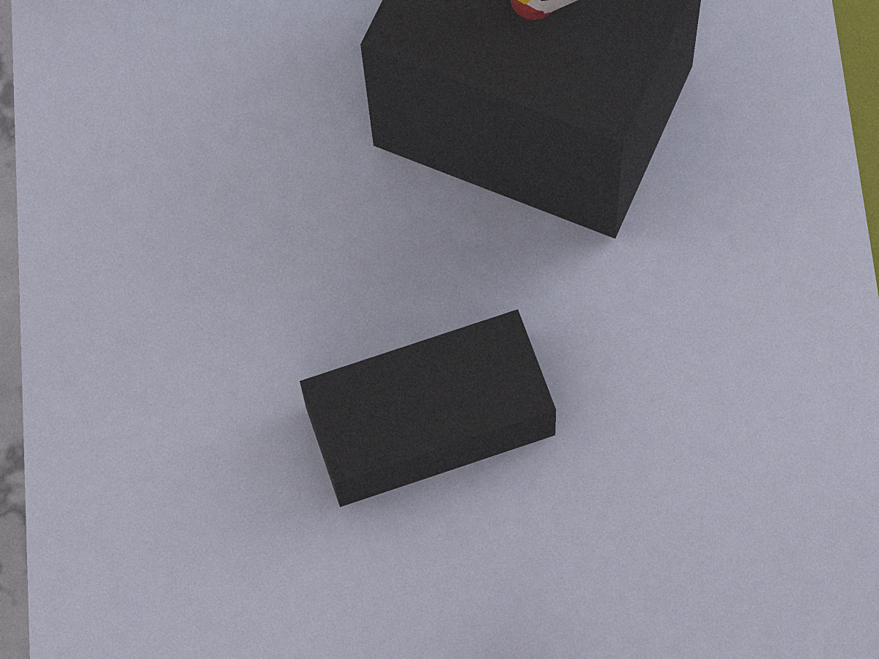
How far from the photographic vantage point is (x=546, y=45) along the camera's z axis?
0.851 meters

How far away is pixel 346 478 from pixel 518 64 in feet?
0.484

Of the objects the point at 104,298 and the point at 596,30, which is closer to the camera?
the point at 596,30

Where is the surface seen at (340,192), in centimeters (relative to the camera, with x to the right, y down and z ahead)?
(-3.5, -4.9, 92.5)

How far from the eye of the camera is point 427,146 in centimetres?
90.9

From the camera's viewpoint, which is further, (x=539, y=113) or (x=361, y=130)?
(x=361, y=130)

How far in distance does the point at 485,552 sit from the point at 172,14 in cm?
23.5

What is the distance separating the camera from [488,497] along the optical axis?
882mm

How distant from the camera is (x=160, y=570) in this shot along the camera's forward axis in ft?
2.877

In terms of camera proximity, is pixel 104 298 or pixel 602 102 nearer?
pixel 602 102

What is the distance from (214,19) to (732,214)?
0.202 metres

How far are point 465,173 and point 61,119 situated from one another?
0.488 ft

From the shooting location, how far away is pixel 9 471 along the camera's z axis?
1.644 meters

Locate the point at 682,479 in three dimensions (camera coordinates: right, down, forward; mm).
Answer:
(82, 51, 883)

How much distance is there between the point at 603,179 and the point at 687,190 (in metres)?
0.059

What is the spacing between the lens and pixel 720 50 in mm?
941

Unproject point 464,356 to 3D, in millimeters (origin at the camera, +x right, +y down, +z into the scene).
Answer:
(8, 9, 873)

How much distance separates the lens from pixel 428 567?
874 mm

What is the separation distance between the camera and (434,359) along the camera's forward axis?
2.864 feet

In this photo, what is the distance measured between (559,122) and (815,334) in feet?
0.415

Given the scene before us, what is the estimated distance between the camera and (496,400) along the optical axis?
2.844 ft
